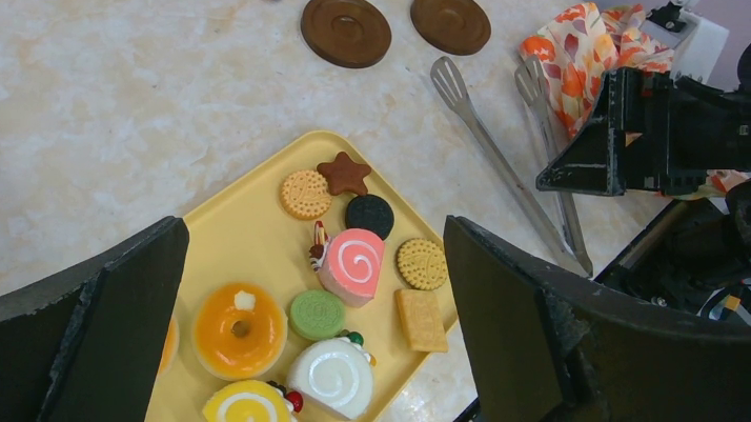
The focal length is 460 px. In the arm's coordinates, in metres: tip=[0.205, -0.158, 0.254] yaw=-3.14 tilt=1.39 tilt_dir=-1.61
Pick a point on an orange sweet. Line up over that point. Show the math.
Orange sweet: pixel (239, 327)
Where the gripper would land: (248, 336)
Gap right in the image ~ -0.006 m
Gap up in the image ~ 0.008 m
Image right, in the arm's axes = (cos(yaw), sin(yaw)) = (cos(-3.14), sin(-3.14)) = (-1.000, -0.002)
Image up, in the arm's axes = (-sin(yaw), cos(yaw)) = (0.002, -1.000)
Move = gap right * image right + gap up * image up = -0.006 * (-1.000, -0.002) + 0.008 * (0.002, -1.000) = (0.006, -0.008) m
New position = tip + move = (0.205, -0.158) + (0.006, -0.008) = (0.211, -0.166) m
Distance to move = sqrt(0.006**2 + (-0.008)**2) = 0.010 m
Lined up before the move (within 0.02 m)? 0.010 < 0.02, so yes
